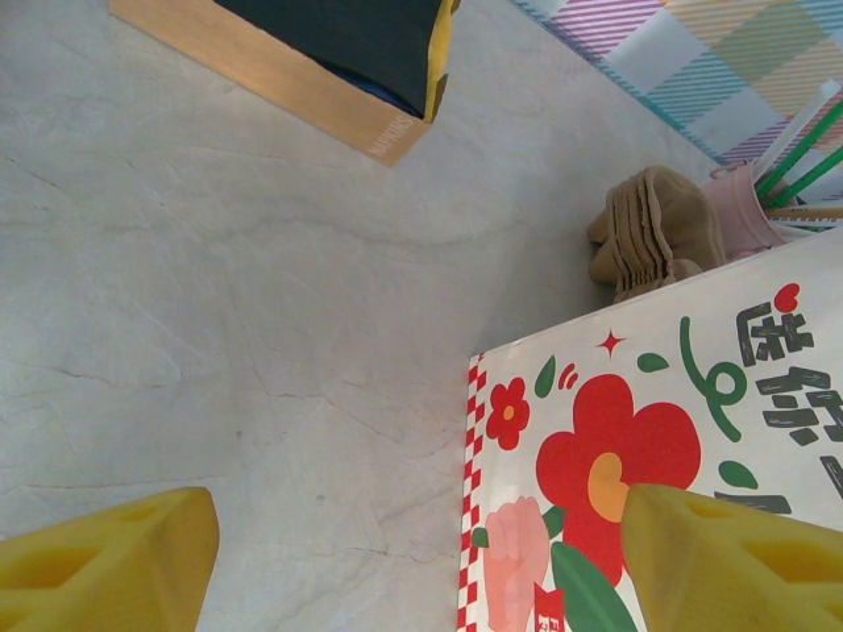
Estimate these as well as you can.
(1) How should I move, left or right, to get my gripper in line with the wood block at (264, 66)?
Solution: left
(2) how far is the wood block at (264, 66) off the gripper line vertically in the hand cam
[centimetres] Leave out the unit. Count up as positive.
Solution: 7.3
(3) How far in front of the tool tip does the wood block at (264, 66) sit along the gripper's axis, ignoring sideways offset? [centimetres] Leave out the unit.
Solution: 29.7
